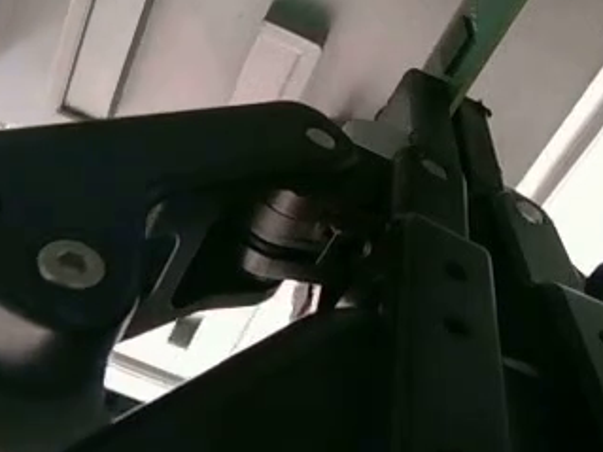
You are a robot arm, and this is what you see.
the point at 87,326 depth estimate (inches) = 2.9
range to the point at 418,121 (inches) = 5.4
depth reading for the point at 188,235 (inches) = 4.1
